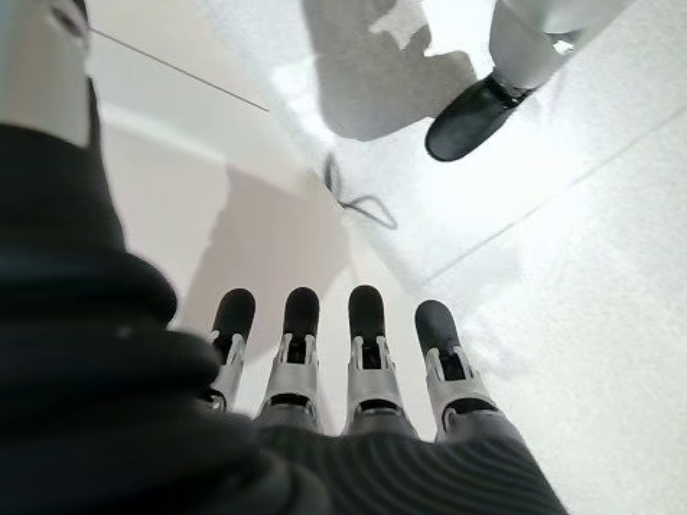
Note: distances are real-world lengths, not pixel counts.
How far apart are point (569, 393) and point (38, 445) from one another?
655 mm

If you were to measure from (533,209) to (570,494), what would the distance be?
0.347m

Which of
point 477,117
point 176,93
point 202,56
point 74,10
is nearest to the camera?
point 74,10

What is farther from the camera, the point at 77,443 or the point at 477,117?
the point at 477,117

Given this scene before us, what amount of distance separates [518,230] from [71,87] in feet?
1.942

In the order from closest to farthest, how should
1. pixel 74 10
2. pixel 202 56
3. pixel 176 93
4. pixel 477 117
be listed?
pixel 74 10 → pixel 176 93 → pixel 202 56 → pixel 477 117

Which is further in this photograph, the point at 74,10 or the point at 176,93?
the point at 176,93

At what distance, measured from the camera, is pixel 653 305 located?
59.2 centimetres

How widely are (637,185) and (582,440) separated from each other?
0.319 metres

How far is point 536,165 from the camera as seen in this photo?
0.586m

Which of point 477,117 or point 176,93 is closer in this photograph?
point 176,93

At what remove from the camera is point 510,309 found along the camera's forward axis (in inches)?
23.87

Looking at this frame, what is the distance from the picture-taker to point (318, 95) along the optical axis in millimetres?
595

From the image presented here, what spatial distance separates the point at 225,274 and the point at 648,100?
1.935ft

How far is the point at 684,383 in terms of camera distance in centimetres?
59.5

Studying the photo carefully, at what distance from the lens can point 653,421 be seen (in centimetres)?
60.0

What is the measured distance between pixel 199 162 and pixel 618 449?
2.002ft

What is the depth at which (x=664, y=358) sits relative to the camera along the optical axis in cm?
59.5

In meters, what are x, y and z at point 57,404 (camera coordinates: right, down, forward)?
(-0.030, 0.015, 0.049)

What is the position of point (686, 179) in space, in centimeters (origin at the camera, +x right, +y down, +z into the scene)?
(41.0, -9.7, 57.3)

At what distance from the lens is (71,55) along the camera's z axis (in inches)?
2.85

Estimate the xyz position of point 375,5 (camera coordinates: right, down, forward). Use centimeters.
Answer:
(4.2, -33.2, 57.4)

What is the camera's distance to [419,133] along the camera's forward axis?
1.942ft
